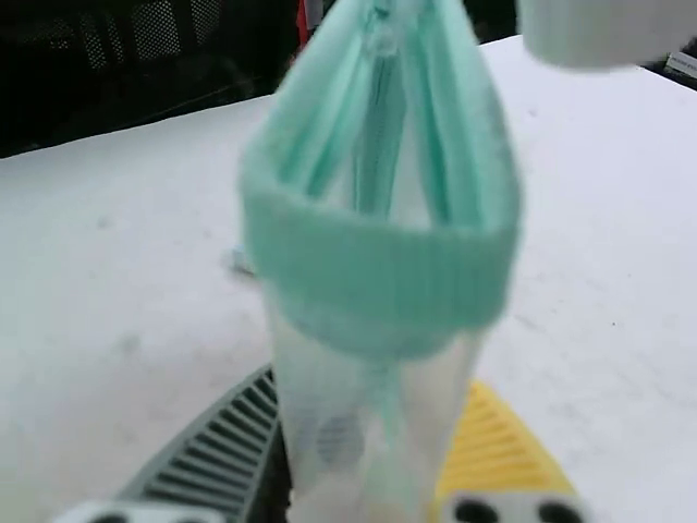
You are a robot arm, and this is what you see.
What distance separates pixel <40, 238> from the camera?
34cm.
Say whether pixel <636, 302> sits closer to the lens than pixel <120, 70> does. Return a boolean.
True
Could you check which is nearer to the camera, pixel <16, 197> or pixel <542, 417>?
Pixel <542, 417>.
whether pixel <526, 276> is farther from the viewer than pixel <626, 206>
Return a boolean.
False
